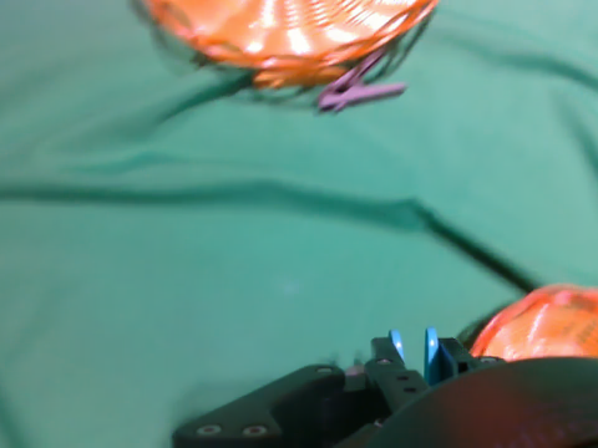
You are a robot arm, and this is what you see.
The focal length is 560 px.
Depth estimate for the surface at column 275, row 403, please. The surface at column 275, row 403 sits about 122 millimeters away.
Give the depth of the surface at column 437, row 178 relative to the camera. I'd say 350 millimeters.
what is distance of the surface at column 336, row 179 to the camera Its depth is about 344 millimeters.
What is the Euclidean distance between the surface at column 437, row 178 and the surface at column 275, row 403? It comes to 255 millimeters.
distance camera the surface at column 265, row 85 The depth is 350 millimeters.
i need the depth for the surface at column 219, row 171 Roughly 324 millimeters.
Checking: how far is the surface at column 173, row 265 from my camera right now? That's 328 millimeters.
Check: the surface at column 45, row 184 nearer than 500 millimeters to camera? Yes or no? yes
